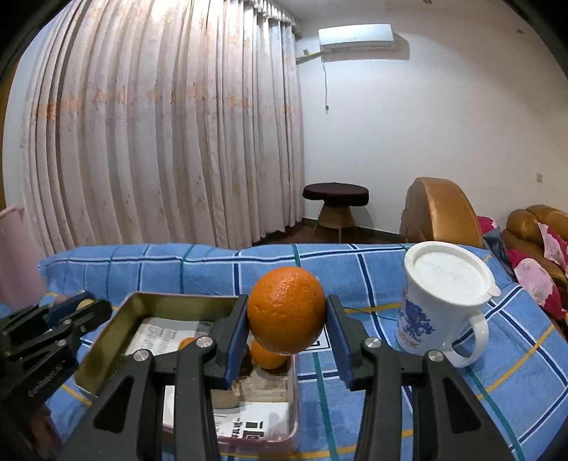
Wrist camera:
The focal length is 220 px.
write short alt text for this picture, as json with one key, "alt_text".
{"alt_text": "a robot gripper over a table with a blue striped cloth, a box and a white mug, in a room with long curtains"}
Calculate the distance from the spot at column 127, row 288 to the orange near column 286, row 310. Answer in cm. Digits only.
28.7
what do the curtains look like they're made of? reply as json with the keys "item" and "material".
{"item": "curtains", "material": "fabric"}
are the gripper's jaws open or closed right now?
partly open, holding something
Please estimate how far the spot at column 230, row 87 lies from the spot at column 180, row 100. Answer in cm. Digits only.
45.8
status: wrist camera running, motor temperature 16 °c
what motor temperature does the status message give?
16 °c
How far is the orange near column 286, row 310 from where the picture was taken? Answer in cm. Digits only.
9.9
